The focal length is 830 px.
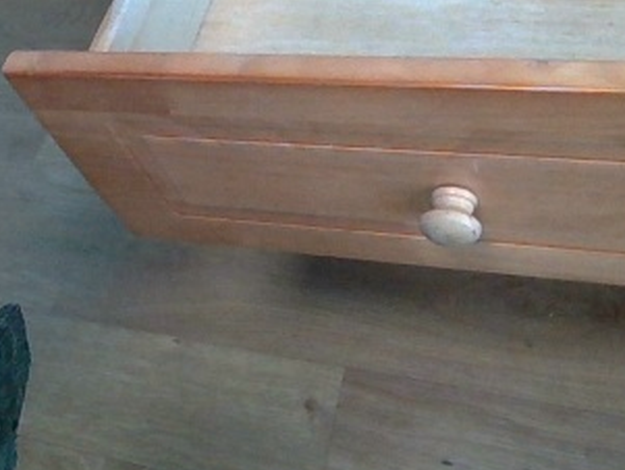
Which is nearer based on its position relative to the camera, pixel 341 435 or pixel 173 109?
pixel 173 109

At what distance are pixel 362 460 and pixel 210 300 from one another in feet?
0.635

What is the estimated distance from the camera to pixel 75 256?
794 millimetres

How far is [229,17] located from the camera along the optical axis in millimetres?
471

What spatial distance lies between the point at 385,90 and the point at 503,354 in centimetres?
41.3

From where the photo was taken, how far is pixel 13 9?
39.21 inches

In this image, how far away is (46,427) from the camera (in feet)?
2.342

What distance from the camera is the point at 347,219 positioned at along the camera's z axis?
15.11 inches

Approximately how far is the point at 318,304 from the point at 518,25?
349 mm

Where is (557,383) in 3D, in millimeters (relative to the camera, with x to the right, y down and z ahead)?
(182, 109, 636)

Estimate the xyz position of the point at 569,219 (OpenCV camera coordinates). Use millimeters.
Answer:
(104, -7, 340)

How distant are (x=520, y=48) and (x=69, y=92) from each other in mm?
224

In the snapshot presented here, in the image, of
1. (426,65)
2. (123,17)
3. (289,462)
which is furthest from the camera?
(289,462)

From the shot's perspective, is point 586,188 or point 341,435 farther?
point 341,435

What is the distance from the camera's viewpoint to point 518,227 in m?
0.354

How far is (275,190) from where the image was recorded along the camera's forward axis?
1.217ft

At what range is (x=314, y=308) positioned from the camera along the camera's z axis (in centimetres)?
71.1

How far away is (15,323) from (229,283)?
64.3 cm

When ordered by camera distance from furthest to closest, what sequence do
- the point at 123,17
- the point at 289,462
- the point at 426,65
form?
the point at 289,462, the point at 123,17, the point at 426,65

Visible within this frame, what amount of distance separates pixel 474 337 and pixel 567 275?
0.958 feet

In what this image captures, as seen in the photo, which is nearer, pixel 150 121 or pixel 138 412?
pixel 150 121

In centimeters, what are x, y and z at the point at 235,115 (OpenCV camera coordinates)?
(-3.1, -4.7, 32.4)

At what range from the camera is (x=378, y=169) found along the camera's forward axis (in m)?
0.337
